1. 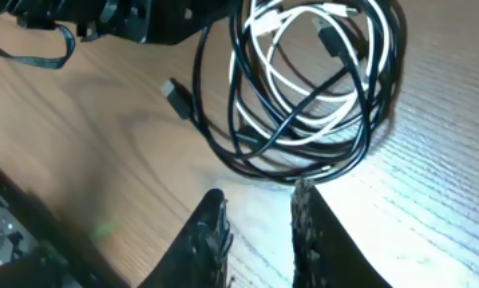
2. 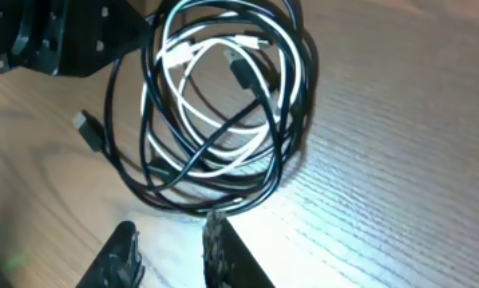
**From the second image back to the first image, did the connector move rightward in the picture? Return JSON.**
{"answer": "yes"}

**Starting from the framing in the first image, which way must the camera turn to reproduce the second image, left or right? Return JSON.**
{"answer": "right"}

